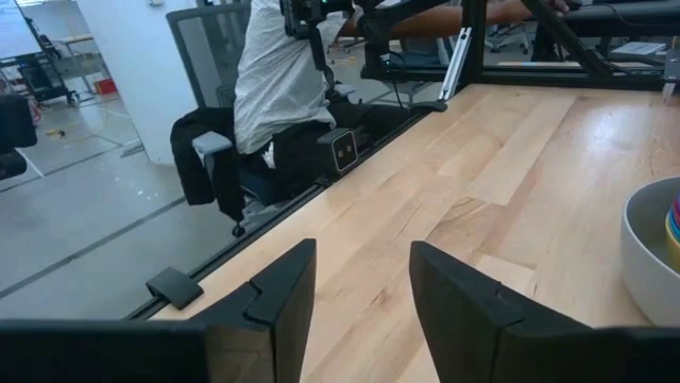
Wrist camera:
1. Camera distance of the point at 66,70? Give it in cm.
335 cm.
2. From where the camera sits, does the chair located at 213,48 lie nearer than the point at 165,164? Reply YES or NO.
YES
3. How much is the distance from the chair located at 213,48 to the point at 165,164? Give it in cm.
Approximately 187 cm.
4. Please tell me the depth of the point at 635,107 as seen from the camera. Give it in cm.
It's roughly 52 cm from the lens.
